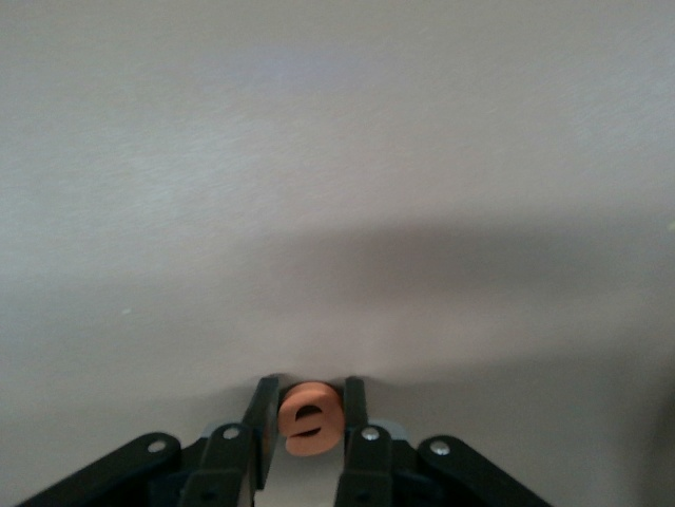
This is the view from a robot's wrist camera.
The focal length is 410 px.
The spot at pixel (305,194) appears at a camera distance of 153 millimetres.
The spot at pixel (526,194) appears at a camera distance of 149 millimetres.
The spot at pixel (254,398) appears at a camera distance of 141 millimetres.
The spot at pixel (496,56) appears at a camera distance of 144 millimetres.
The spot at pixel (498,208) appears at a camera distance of 150 millimetres.
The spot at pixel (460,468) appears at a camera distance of 101 millimetres.
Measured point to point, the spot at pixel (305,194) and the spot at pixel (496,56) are 84 millimetres apart.
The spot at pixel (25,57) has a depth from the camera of 153 millimetres.
